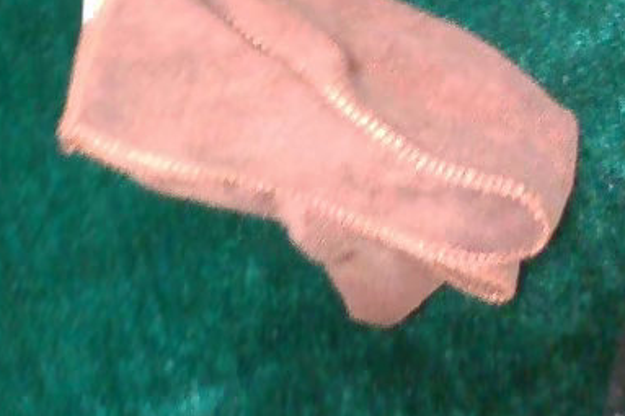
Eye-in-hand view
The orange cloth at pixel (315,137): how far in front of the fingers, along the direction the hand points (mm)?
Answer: Around 182 millimetres to go.
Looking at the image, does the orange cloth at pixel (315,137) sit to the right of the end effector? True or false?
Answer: True
